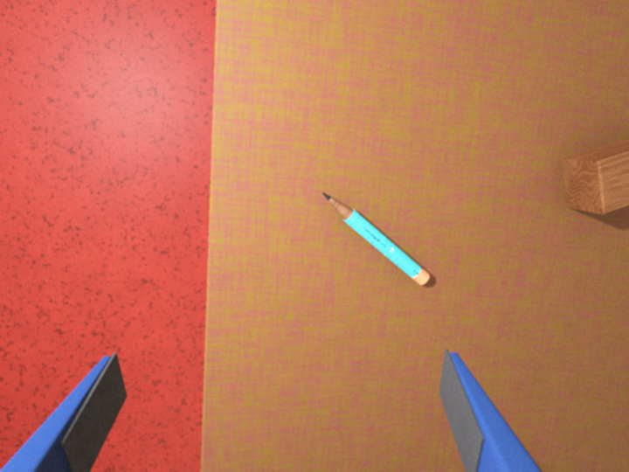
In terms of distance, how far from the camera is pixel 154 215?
98.1cm

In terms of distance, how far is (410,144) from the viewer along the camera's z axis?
1.205 ft

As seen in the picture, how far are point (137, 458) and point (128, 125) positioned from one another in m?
0.773

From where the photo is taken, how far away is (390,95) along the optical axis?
35.6cm

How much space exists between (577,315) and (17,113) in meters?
0.999

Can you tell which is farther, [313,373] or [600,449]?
[600,449]

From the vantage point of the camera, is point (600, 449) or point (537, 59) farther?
point (600, 449)

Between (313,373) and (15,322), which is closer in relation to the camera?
(313,373)

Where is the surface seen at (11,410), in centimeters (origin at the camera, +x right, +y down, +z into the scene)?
(-66.9, 38.5, 101.1)

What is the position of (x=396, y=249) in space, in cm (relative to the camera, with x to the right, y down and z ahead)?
(6.6, 1.1, 37.2)

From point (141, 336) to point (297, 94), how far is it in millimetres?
852

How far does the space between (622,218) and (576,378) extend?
0.161 m

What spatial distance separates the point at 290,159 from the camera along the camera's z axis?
352 mm

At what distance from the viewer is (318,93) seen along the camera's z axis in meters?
0.346

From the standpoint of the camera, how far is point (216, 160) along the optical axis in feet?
1.121

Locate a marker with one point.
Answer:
(380, 241)

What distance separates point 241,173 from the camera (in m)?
0.347

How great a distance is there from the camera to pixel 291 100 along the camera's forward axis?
1.125ft
